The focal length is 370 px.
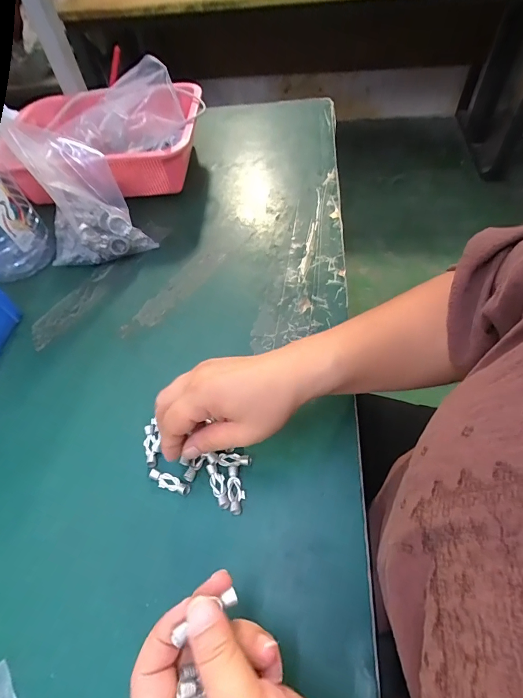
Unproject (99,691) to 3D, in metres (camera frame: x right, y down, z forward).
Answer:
(-0.108, 0.228, 0.246)

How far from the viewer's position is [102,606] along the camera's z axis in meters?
0.275

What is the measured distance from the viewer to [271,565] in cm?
27.2

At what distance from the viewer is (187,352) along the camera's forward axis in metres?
0.397

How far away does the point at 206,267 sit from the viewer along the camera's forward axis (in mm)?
461

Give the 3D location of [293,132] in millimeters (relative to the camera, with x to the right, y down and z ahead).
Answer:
(53, -363, 616)

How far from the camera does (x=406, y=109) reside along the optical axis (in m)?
1.938

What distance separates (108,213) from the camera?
466 mm

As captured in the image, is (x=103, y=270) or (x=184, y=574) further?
(x=103, y=270)

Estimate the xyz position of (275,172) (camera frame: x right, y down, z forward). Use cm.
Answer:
(2.1, -26.5, 55.2)

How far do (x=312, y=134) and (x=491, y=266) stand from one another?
1.466 feet

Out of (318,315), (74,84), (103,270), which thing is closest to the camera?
(318,315)

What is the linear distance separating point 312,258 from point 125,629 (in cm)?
40.1

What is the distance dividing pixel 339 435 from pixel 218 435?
0.382ft

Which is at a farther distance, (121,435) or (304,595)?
(121,435)

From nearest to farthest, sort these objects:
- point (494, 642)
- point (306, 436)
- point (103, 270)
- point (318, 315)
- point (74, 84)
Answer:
point (494, 642) → point (306, 436) → point (318, 315) → point (103, 270) → point (74, 84)

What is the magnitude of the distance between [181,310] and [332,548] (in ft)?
0.932

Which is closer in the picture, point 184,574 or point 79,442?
point 184,574

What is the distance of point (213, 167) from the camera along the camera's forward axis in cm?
59.7

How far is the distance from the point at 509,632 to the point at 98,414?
341mm

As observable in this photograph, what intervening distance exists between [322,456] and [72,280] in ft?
1.260

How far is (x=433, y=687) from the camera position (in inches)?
6.73

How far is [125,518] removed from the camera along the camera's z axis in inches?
12.12
